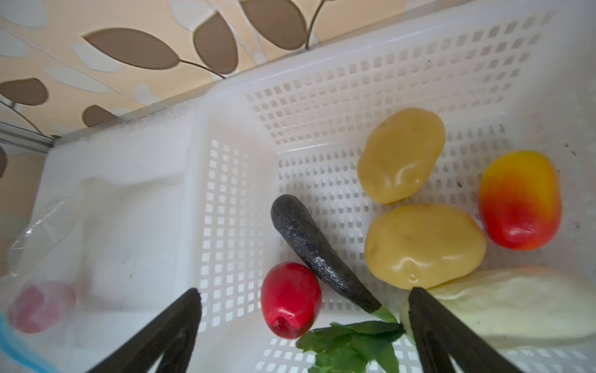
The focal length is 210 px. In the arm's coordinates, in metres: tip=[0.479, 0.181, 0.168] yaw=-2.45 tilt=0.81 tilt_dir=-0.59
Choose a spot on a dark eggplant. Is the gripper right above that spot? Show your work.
Dark eggplant: at (309, 249)
Where the gripper would land: (339, 274)
Gap right in the image: about -0.027 m
Gap up in the image: about 0.022 m
Image right, in the arm's axes = (cos(yaw), sin(yaw)) = (cos(-2.45), sin(-2.45)) = (-0.770, -0.638)
Image up, in the arm's axes = (-sin(yaw), cos(yaw)) = (0.638, -0.770)
Move = gap right * image right + gap up * image up = -0.027 * (-0.770, -0.638) + 0.022 * (0.638, -0.770) = (0.035, 0.000) m
Goal = tip + move = (0.479, 0.181) + (0.035, 0.000) = (0.514, 0.181) m
Distance to move = sqrt(0.035^2 + 0.000^2) = 0.035 m
Lined up (within 0.02 m)? 0.035 >= 0.02, so no
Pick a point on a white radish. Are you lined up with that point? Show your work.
White radish: at (516, 307)
Where the gripper would land: (339, 274)
Gap right in the image: about 0.125 m
Gap up in the image: about -0.017 m
Image right, in the arm's axes = (cos(yaw), sin(yaw)) = (cos(-2.45), sin(-2.45)) = (-0.770, -0.638)
Image up, in the arm's axes = (-sin(yaw), cos(yaw)) = (0.638, -0.770)
Move = gap right * image right + gap up * image up = 0.125 * (-0.770, -0.638) + (-0.017) * (0.638, -0.770) = (-0.107, -0.067) m
Goal = tip + move = (0.479, 0.181) + (-0.107, -0.067) = (0.372, 0.114) m
Distance to move = sqrt((-0.107)^2 + (-0.067)^2) = 0.126 m
Lined up (within 0.02 m)? 0.126 >= 0.02, so no
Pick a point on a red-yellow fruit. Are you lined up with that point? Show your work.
Red-yellow fruit: at (519, 200)
Where the gripper would land: (339, 274)
Gap right in the image: about 0.146 m
Gap up in the image: about 0.054 m
Image right, in the arm's axes = (cos(yaw), sin(yaw)) = (cos(-2.45), sin(-2.45)) = (-0.770, -0.638)
Image up, in the arm's axes = (-sin(yaw), cos(yaw)) = (0.638, -0.770)
Move = gap right * image right + gap up * image up = 0.146 * (-0.770, -0.638) + 0.054 * (0.638, -0.770) = (-0.078, -0.135) m
Goal = tip + move = (0.479, 0.181) + (-0.078, -0.135) = (0.401, 0.046) m
Distance to move = sqrt((-0.078)^2 + (-0.135)^2) = 0.156 m
Lined up (within 0.02 m)? 0.156 >= 0.02, so no
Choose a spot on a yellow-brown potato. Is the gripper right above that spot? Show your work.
Yellow-brown potato: at (422, 246)
Where the gripper would land: (339, 274)
Gap right in the image: about 0.070 m
Gap up in the image: about 0.022 m
Image right, in the arm's axes = (cos(yaw), sin(yaw)) = (cos(-2.45), sin(-2.45)) = (-0.770, -0.638)
Image up, in the arm's axes = (-sin(yaw), cos(yaw)) = (0.638, -0.770)
Move = gap right * image right + gap up * image up = 0.070 * (-0.770, -0.638) + 0.022 * (0.638, -0.770) = (-0.040, -0.062) m
Goal = tip + move = (0.479, 0.181) + (-0.040, -0.062) = (0.439, 0.119) m
Distance to move = sqrt((-0.040)^2 + (-0.062)^2) = 0.074 m
Lined up (within 0.02 m)? 0.074 >= 0.02, so no
